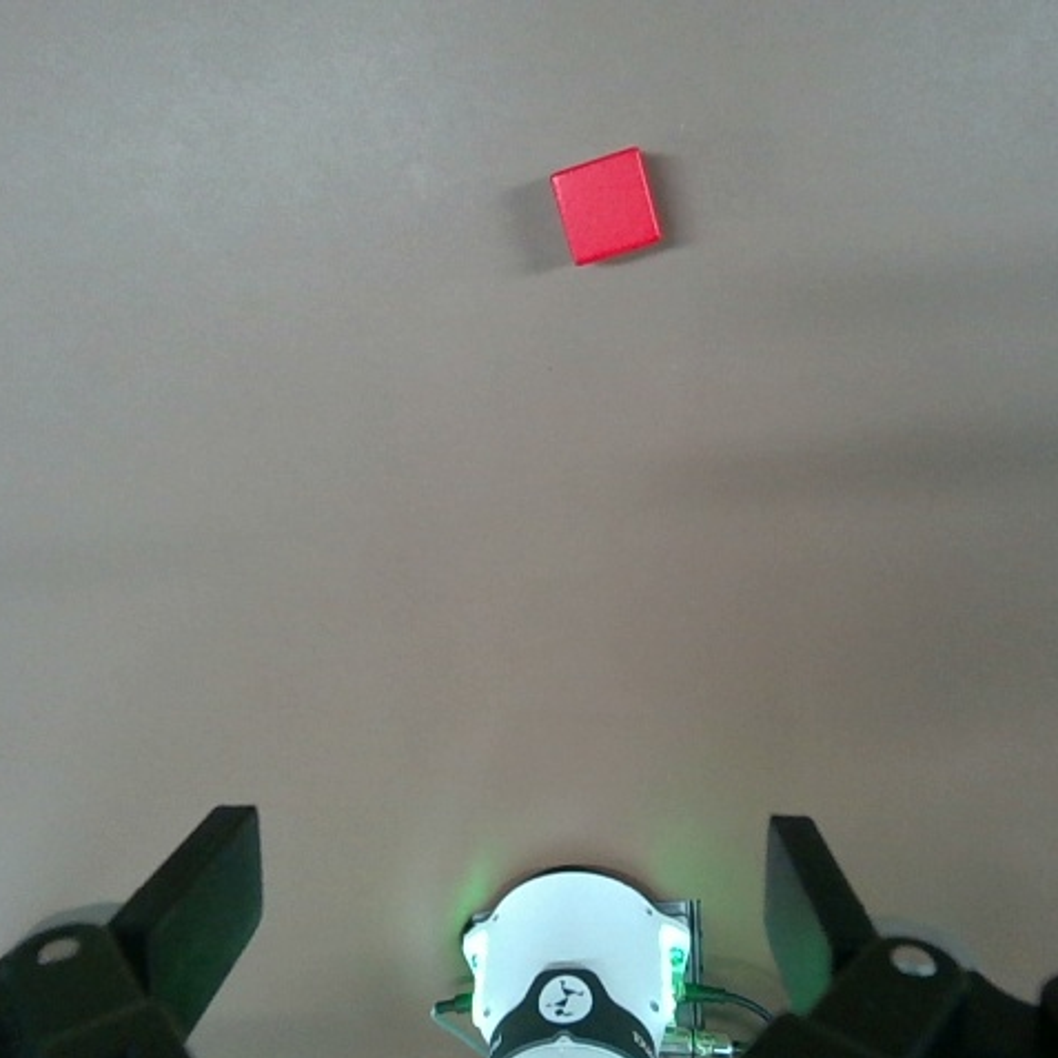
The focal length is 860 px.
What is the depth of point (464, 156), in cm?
50.1
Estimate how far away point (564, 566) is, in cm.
59.4
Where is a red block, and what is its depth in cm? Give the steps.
Location: (602, 194)
Edges: (593, 160), (620, 254)
Apparent size = √((620 - 593)² + (254 - 160)²) = 98 px
Actual size ≈ 5.0 cm
Depth = focal length × actual size / apparent size = 860 × 5.0 / 98 = 43.9 cm
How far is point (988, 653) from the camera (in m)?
0.601
